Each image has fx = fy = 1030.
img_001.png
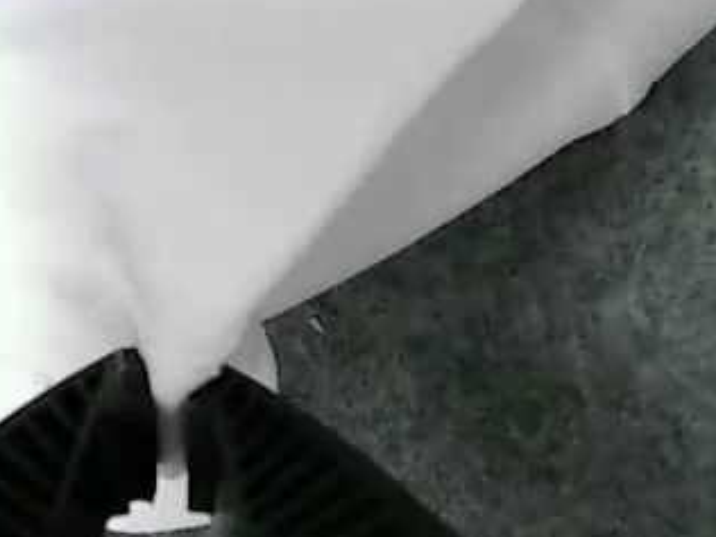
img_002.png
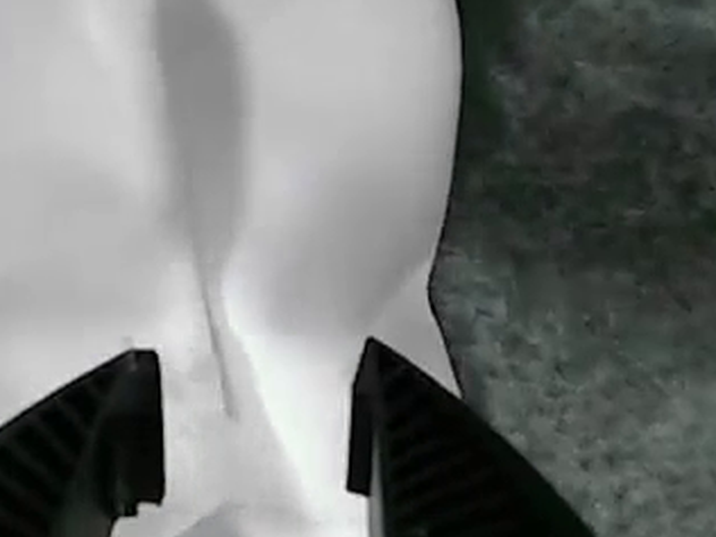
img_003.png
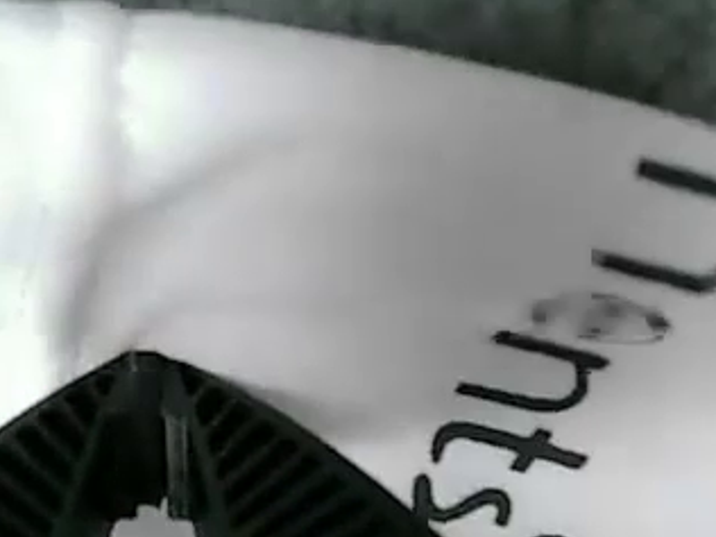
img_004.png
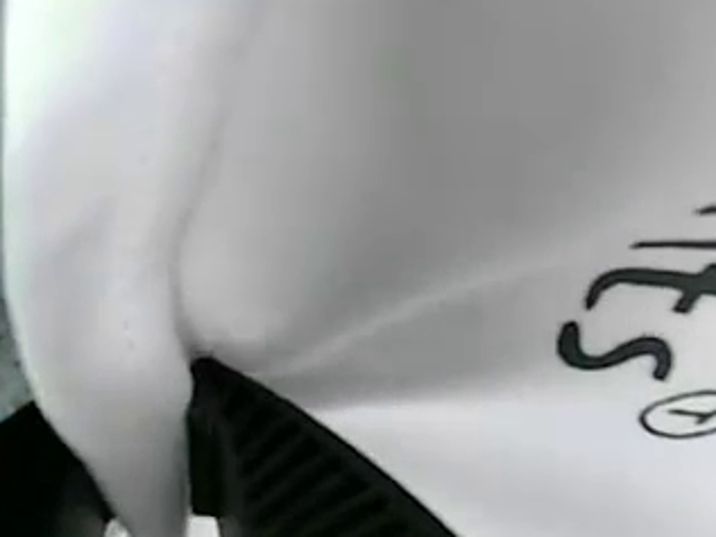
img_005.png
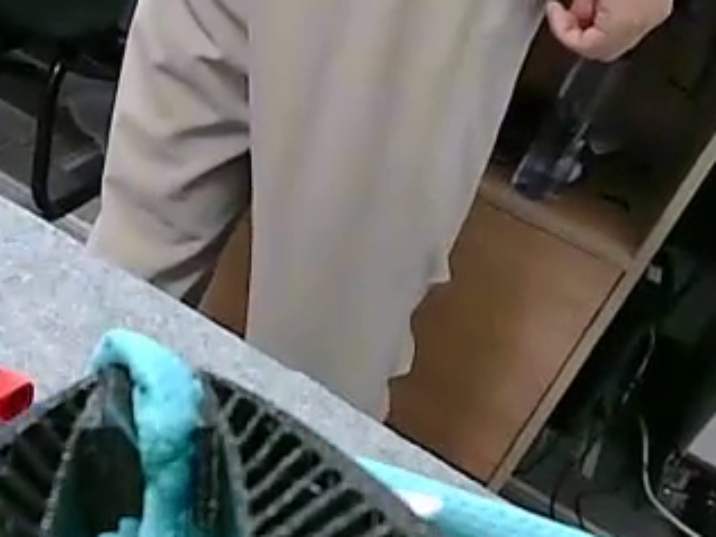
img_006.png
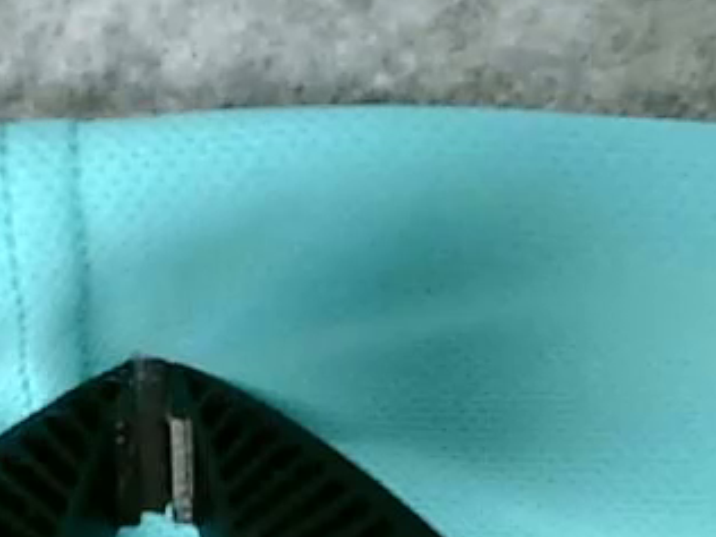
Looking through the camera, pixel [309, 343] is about 115 millimetres away.
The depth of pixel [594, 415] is 124 millimetres.
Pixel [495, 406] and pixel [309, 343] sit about 23 millimetres from each other.
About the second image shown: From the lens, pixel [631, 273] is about 152 millimetres away.
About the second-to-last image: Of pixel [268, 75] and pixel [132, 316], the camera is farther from pixel [268, 75].
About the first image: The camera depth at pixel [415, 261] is 203 millimetres.
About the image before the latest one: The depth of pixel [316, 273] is 919 millimetres.
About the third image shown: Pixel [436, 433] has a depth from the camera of 134 millimetres.
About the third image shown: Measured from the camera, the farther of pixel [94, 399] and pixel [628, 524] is pixel [628, 524].
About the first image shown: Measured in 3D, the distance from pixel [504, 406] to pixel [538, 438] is 9 millimetres.
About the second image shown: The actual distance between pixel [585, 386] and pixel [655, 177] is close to 31 millimetres.
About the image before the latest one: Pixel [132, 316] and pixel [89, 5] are 1265 millimetres apart.
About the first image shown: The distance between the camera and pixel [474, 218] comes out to 203 millimetres.
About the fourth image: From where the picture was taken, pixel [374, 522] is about 97 millimetres away.
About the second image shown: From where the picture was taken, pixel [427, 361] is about 151 millimetres away.
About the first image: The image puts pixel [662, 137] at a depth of 205 millimetres.
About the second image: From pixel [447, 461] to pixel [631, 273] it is 55 millimetres.
